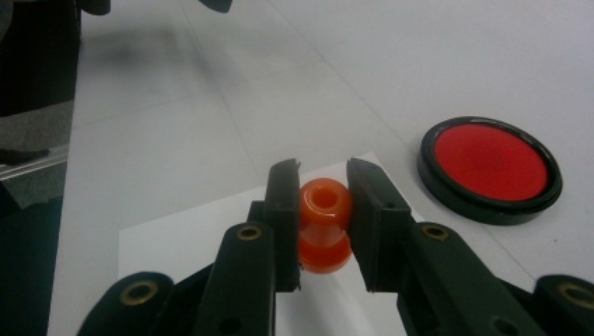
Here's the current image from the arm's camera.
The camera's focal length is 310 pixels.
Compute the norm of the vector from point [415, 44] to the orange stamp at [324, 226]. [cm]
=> ~24.5 cm
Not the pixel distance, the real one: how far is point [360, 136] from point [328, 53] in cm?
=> ~10.4 cm
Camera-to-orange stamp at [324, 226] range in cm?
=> ~8.2 cm
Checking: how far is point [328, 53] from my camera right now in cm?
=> ~26.3 cm
